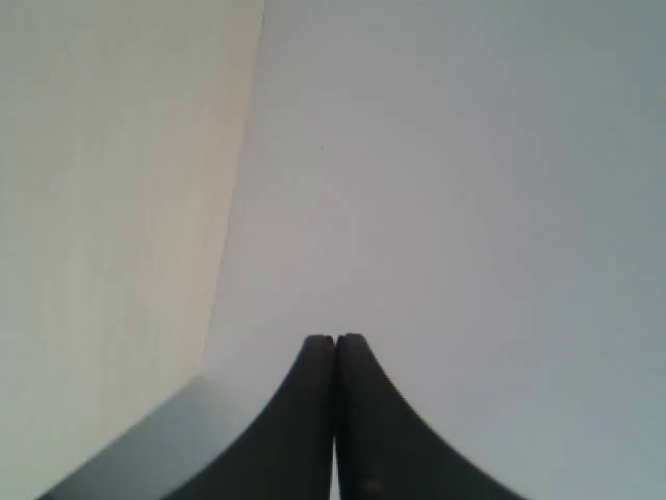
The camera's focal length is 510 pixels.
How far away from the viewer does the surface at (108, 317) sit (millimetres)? 424 millimetres
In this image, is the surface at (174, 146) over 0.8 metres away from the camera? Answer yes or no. no
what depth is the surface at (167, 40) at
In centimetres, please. 35.1 centimetres
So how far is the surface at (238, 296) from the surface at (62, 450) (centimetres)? 20.0 centimetres
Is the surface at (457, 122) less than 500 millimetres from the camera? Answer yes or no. yes
